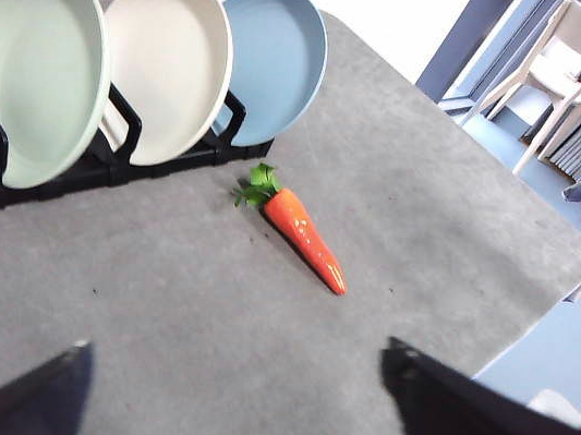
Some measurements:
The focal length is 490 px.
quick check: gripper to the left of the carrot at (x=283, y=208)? Yes.
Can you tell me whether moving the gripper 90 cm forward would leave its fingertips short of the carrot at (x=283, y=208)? No.
